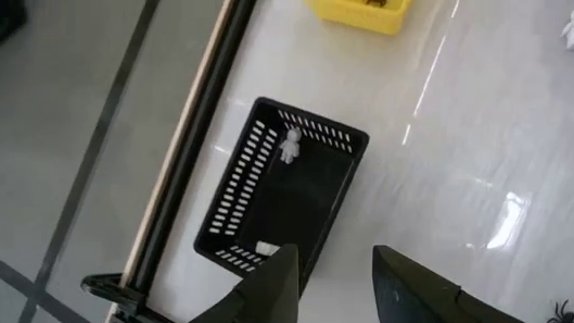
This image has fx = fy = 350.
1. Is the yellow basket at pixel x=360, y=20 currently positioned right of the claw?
Yes.
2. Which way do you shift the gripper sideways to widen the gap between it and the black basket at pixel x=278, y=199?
Right.
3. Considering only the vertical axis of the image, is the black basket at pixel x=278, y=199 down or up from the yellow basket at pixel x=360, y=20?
Down.
